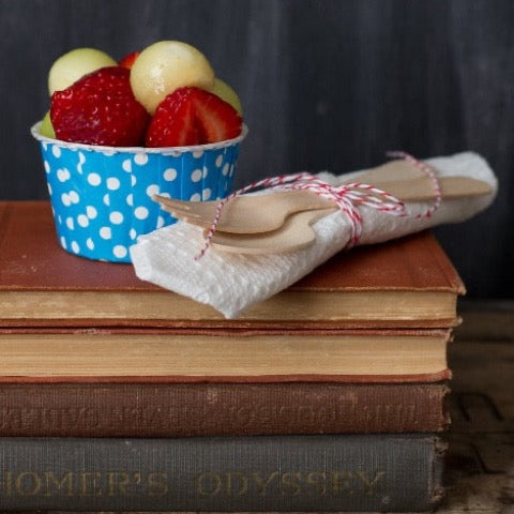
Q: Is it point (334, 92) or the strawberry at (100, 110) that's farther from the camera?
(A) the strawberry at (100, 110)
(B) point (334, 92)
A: B
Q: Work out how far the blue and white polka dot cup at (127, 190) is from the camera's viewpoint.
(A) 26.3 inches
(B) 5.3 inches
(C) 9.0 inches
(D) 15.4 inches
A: A
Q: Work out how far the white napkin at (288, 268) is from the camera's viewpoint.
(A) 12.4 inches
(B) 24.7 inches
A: B
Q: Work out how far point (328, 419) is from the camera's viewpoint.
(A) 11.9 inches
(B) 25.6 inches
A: B
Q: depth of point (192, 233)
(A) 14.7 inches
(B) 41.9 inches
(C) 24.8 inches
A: C
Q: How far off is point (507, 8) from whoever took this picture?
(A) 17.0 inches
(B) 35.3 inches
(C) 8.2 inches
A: B
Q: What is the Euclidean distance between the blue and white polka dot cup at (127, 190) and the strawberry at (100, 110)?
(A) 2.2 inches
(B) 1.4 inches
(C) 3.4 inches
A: B
